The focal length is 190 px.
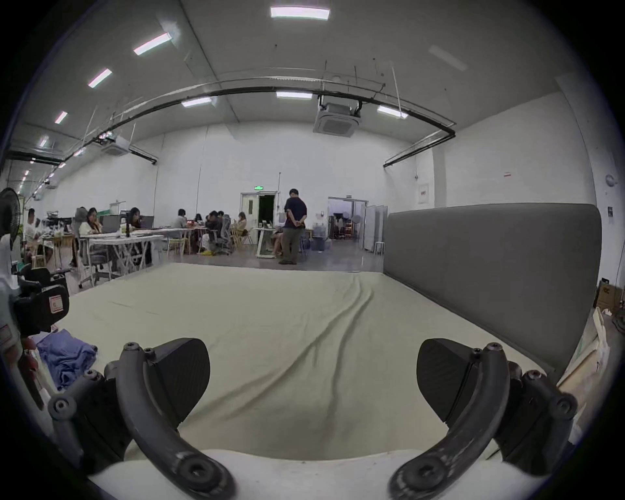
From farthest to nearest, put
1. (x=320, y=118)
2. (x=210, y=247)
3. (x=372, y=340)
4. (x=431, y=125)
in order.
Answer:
(x=431, y=125), (x=210, y=247), (x=320, y=118), (x=372, y=340)

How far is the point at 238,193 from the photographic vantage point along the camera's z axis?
6.78 metres

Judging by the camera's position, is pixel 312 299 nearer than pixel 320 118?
Yes

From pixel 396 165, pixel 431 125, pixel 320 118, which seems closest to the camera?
pixel 320 118

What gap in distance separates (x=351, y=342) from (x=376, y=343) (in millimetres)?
81

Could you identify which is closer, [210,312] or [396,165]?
[210,312]

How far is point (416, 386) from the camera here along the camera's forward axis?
31.8 cm

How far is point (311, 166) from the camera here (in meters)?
6.99

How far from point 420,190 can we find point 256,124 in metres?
7.71

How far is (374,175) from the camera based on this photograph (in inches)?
288.03

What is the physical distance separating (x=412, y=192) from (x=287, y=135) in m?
6.14

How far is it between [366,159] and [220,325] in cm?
826.0

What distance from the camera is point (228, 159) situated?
649.4cm

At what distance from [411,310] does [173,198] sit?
8909mm

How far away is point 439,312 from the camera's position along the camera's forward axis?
27.75 inches

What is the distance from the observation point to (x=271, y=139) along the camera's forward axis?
260.03 inches

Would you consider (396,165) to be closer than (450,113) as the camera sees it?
No

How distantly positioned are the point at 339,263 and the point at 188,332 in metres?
4.32

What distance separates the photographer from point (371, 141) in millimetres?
7076

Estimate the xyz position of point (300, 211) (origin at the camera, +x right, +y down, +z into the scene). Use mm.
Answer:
(-259, -814, 3819)

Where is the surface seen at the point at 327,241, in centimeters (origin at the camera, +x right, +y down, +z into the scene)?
(52.3, -32.8, 657.3)

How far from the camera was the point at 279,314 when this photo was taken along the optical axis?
711 millimetres

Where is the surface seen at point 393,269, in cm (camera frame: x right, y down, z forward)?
(61.3, 14.7, 131.6)
